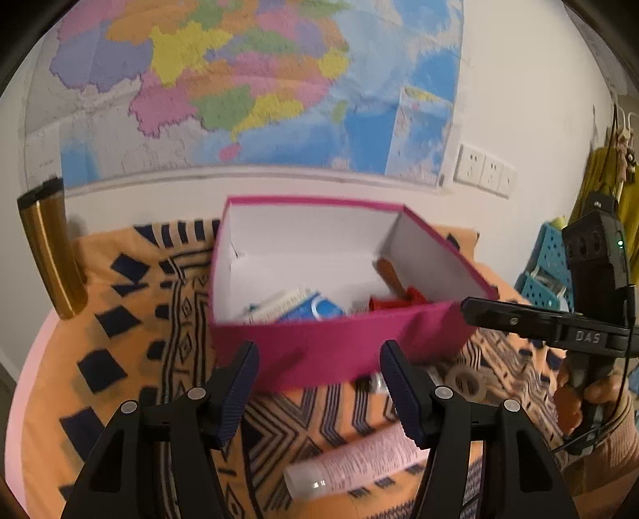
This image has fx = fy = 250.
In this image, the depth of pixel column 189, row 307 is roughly 291 mm.
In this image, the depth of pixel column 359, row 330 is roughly 180 mm.
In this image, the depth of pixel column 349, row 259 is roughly 427 mm.
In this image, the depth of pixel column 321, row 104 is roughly 341 mm.
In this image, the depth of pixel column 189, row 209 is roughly 373 mm.
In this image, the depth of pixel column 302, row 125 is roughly 354 mm.
